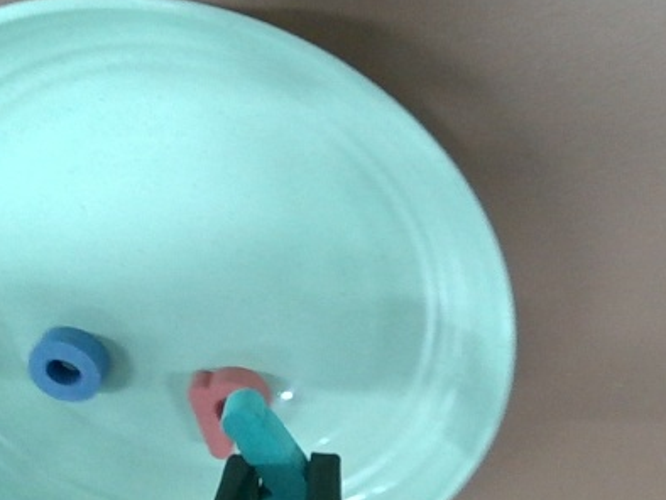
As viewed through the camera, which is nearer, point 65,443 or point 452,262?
point 452,262

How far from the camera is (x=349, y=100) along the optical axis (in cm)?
15.6

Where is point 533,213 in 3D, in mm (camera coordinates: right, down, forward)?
(57, -10, 187)

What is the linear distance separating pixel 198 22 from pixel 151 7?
1.0cm

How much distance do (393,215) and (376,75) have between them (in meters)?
0.038

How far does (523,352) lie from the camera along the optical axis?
209mm

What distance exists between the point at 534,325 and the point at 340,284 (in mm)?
63

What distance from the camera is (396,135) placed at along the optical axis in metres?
0.157

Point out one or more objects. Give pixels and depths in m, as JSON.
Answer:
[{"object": "green plate", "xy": [335, 205], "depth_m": 0.182}]

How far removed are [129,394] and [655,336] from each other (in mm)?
169

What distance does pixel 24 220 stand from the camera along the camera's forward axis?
18.8cm

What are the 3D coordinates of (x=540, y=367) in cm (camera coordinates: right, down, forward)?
(6.6, 3.8, 21.1)

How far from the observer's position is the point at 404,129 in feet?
0.497

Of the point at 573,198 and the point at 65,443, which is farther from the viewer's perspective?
the point at 65,443

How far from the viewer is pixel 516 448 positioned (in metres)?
0.227

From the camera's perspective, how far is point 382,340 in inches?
7.93

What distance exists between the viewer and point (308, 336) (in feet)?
0.667

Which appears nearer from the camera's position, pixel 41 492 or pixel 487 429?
pixel 487 429
